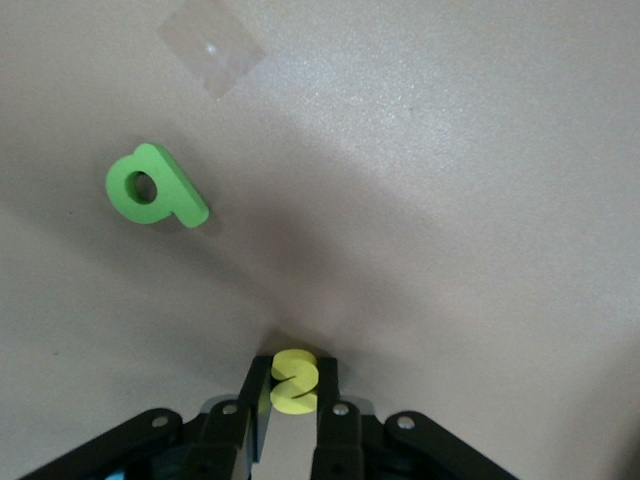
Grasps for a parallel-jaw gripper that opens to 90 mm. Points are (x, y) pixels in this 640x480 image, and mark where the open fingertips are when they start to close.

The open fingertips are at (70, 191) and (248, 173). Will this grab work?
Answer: Yes

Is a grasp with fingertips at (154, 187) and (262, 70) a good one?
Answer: No

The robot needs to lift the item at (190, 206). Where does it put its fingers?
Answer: [[106, 231], [213, 160]]

